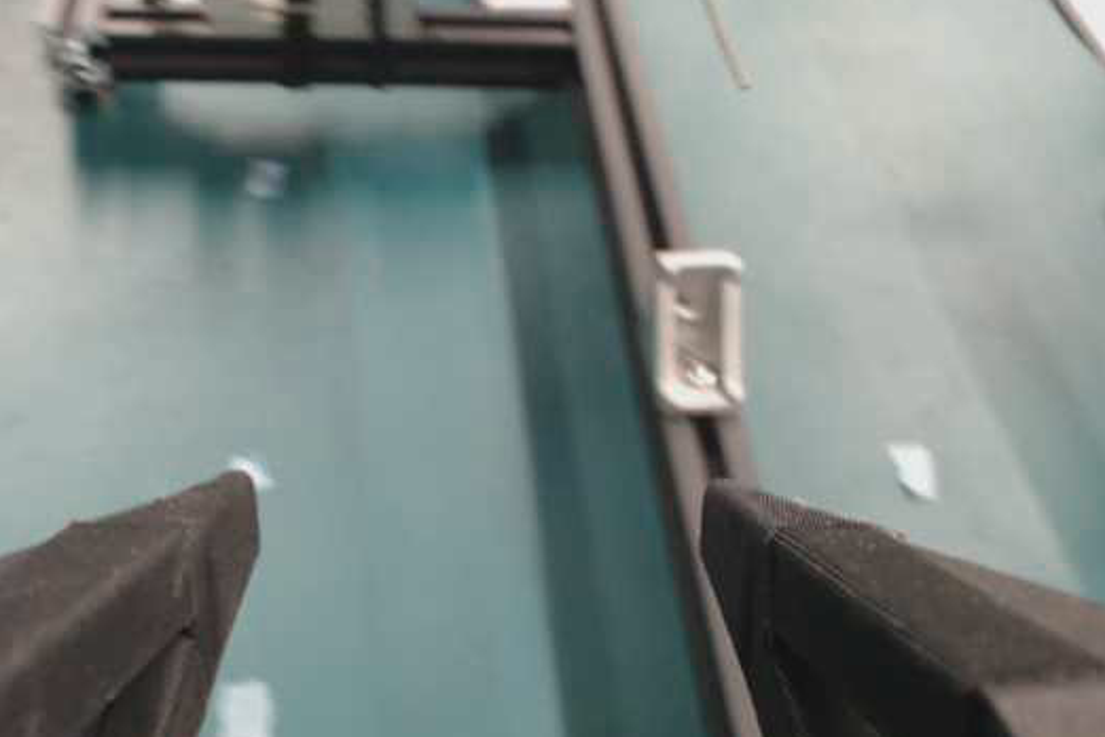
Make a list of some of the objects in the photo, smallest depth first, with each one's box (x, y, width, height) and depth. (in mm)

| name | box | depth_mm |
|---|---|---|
| silver metal bracket | [652, 250, 93, 165] | 331 |
| white paper piece | [887, 443, 53, 59] | 365 |
| silver metal bracket | [47, 36, 65, 72] | 431 |

